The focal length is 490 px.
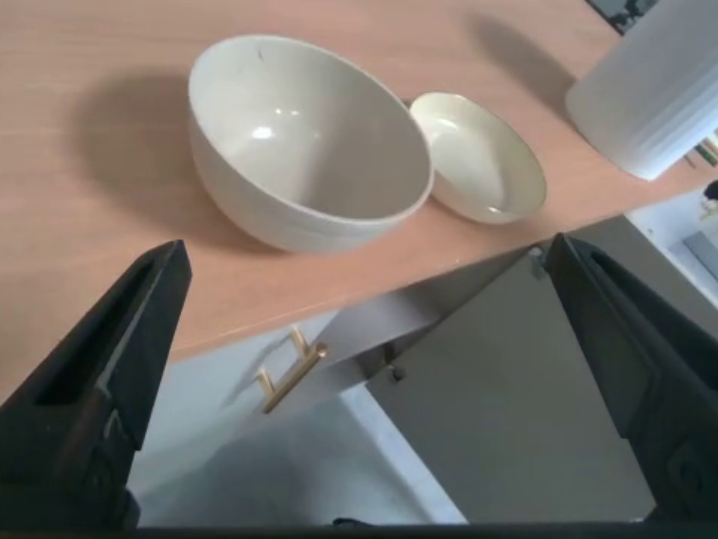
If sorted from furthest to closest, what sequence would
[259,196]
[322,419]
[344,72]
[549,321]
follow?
[322,419]
[549,321]
[344,72]
[259,196]

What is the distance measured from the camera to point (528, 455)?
85.6 centimetres

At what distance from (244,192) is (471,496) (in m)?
0.949

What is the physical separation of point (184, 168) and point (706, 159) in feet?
2.498

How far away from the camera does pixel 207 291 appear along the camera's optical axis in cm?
27.6

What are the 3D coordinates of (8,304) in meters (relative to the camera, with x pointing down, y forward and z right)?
(0.017, 0.222, -0.166)

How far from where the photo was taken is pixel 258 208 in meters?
0.249

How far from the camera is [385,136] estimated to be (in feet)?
1.103

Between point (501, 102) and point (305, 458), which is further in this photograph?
point (305, 458)

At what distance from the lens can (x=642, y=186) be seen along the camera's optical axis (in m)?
0.616

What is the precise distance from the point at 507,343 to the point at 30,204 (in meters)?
0.708

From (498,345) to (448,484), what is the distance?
401mm

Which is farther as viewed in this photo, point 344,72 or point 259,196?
point 344,72

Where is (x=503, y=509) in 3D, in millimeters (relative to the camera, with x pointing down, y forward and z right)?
(464, 948, 278)

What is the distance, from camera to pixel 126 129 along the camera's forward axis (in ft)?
0.986

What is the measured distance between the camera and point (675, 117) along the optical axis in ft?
1.795

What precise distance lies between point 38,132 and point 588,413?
0.768 m

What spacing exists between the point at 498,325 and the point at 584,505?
1.084 ft

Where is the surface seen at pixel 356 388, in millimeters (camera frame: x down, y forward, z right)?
(272, 1116, -6)

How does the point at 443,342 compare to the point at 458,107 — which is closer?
the point at 458,107

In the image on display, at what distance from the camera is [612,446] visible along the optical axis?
735 mm

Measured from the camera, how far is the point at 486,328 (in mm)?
820

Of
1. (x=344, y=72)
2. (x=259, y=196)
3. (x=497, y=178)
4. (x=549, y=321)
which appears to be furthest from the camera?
(x=549, y=321)
